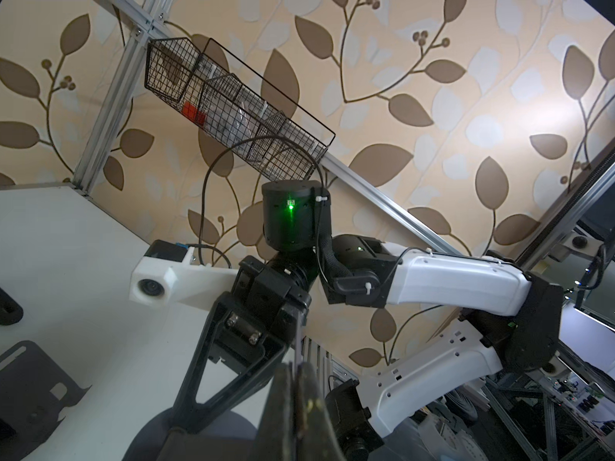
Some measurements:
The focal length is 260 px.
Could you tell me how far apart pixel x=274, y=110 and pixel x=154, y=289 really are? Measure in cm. 49.6
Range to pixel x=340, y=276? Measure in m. 0.256
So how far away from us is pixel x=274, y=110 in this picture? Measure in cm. 59.5
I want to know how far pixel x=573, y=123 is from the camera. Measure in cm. 58.9
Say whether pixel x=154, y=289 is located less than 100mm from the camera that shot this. no
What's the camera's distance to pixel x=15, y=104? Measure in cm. 45.2
